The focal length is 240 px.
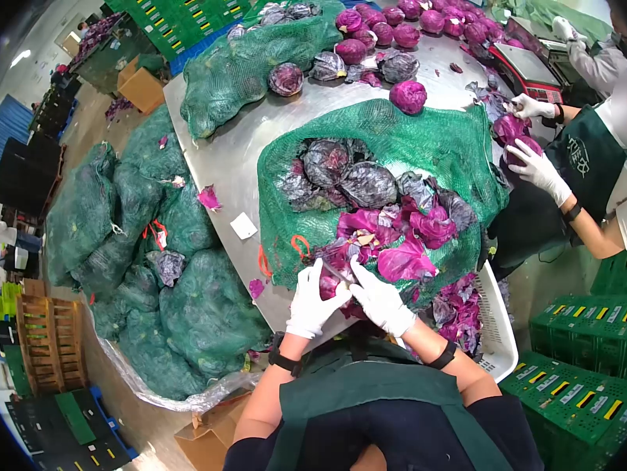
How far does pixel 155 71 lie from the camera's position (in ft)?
5.608

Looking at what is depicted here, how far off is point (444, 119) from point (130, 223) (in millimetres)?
1098

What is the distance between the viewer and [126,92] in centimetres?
171.6

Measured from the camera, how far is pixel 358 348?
0.528 m

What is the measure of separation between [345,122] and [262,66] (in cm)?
36.5

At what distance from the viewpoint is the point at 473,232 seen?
1.616 feet

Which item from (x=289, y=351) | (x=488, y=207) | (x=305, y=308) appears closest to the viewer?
(x=289, y=351)

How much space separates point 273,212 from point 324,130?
22.2 cm

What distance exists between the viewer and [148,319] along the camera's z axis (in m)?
0.895

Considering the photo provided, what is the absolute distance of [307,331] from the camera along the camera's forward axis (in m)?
0.409

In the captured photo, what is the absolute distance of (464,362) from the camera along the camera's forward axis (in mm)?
309

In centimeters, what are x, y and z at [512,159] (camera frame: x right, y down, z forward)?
(54.3, -20.7, 46.8)

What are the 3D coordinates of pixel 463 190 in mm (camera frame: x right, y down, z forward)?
(389, -117, 529)

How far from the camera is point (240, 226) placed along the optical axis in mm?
615

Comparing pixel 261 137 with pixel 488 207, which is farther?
pixel 261 137

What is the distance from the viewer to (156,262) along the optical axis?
2.797 ft

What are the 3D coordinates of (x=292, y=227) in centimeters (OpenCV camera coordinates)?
(-4.4, -1.7, 51.8)

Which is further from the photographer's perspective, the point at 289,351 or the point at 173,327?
the point at 173,327

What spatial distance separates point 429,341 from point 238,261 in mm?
479

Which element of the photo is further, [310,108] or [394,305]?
[310,108]

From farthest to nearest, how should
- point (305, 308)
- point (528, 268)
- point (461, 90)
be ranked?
point (528, 268), point (461, 90), point (305, 308)

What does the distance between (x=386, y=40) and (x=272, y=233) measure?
0.800 metres

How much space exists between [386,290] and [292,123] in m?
0.554
